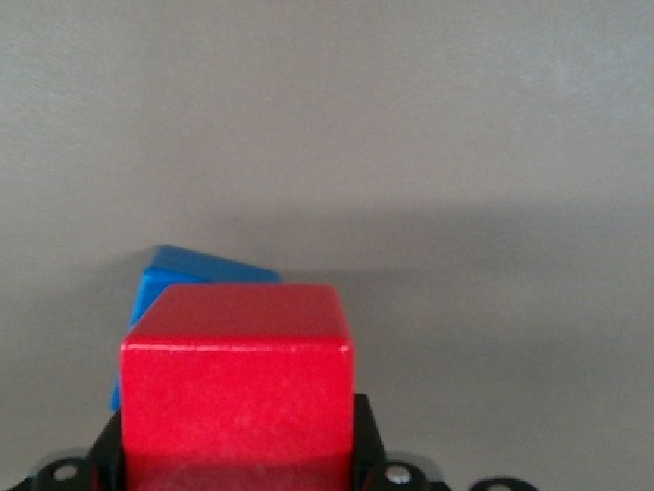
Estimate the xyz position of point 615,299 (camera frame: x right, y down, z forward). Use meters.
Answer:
(0.125, 0.023, 0.256)

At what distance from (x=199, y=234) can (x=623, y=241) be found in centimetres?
18.0

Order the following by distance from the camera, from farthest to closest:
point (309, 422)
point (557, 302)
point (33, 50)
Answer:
point (557, 302) → point (33, 50) → point (309, 422)

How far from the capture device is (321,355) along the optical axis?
0.412ft

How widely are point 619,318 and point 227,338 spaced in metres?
0.200

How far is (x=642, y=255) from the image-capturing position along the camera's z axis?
25.5 cm

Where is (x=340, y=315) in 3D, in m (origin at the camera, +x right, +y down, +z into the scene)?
(0.003, 0.018, 0.148)

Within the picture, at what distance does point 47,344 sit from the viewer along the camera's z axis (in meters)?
0.217

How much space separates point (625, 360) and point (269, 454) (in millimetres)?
197

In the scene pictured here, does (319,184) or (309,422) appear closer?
(309,422)

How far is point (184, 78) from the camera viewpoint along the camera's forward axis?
0.688 ft

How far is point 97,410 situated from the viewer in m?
0.224

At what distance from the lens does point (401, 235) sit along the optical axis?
0.234 meters

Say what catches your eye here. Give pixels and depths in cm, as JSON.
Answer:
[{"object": "red block", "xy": [237, 416], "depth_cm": 12.7}, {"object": "blue cube", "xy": [184, 263], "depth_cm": 20.3}]

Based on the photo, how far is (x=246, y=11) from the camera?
0.687 feet

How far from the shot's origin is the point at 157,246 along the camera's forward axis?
0.218 m

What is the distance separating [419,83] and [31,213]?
0.521 ft

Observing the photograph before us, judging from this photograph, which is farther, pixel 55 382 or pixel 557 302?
pixel 557 302
